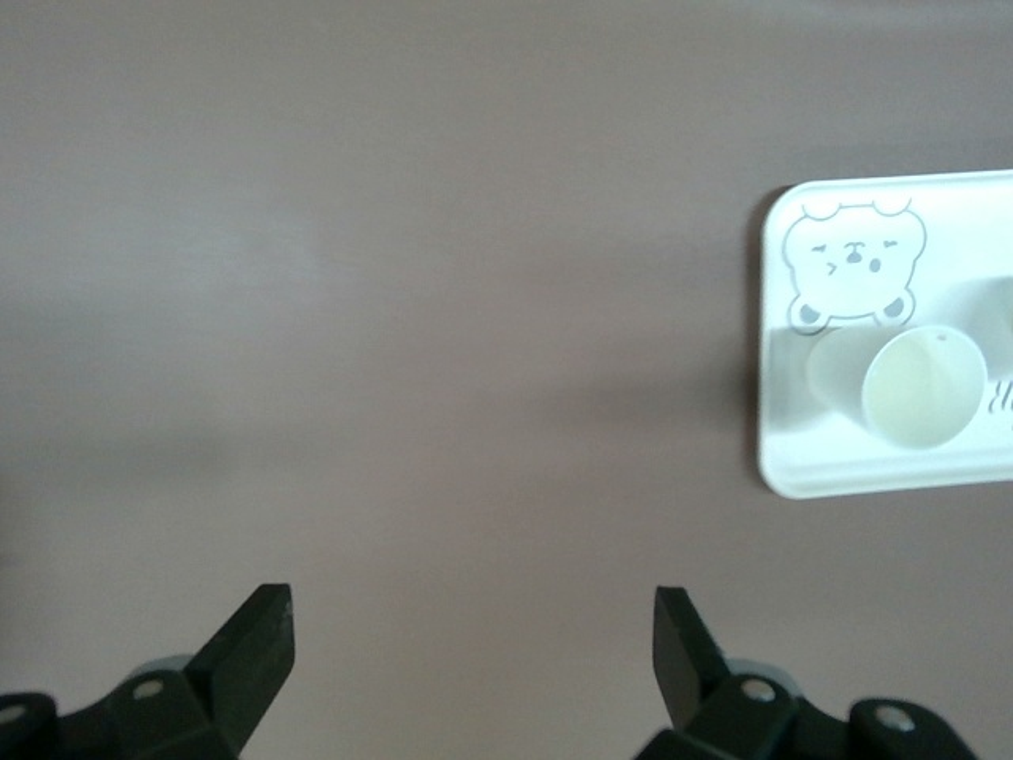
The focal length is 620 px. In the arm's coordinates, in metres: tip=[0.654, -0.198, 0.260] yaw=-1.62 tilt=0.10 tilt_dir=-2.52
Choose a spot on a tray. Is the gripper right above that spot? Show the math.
Tray: at (792, 459)
Spot straight below the gripper: (472, 412)
Gap right in the picture ≈ 0.229 m
Gap up in the picture ≈ -0.040 m
Picture right, in the arm's axes = (cos(yaw), sin(yaw)) = (cos(-1.62), sin(-1.62)) = (-0.049, -0.999)
Picture up, in the arm's axes = (-sin(yaw), cos(yaw)) = (0.999, -0.049)
Move = gap right × picture right + gap up × picture up = 0.229 × (-0.049, -0.999) + (-0.040) × (0.999, -0.049) = (-0.051, -0.227) m
New position = tip + move = (0.654, -0.198) + (-0.051, -0.227) = (0.603, -0.425) m
Length of the move = √((-0.051)² + (-0.227)²) = 0.233 m
Lined up (within 0.02 m)? 0.233 ≥ 0.02, so no
